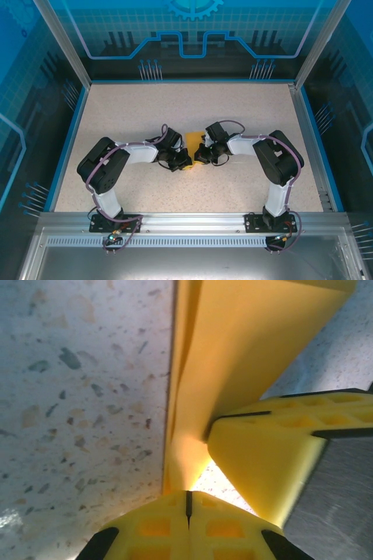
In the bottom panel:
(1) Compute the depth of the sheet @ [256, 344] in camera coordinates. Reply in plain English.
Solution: From where the picture was taken, the sheet @ [256, 344] is about 3.3 in away.
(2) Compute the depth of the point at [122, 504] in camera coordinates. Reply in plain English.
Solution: From where the picture was taken, the point at [122, 504] is about 3.2 in away.
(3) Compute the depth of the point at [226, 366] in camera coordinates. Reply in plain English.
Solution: From where the picture was taken, the point at [226, 366] is about 3.2 in away.
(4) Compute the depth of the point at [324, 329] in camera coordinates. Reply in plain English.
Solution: From where the picture was taken, the point at [324, 329] is about 4.7 in away.
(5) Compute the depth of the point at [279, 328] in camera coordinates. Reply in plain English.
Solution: From where the picture was taken, the point at [279, 328] is about 3.5 in away.
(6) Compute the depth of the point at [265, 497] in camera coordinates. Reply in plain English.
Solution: From where the picture was taken, the point at [265, 497] is about 2.9 in away.
